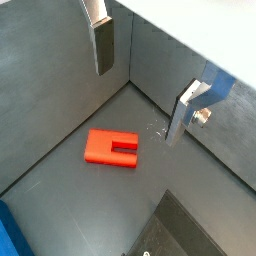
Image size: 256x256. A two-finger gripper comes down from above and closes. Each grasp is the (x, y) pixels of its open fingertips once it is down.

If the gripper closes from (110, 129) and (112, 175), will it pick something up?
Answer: Yes

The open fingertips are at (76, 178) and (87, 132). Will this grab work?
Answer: No

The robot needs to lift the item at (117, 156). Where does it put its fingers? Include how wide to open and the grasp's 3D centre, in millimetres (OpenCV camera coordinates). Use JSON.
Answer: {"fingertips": [[109, 174], [117, 130]], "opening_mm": 78, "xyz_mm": [-23, 33, 318]}

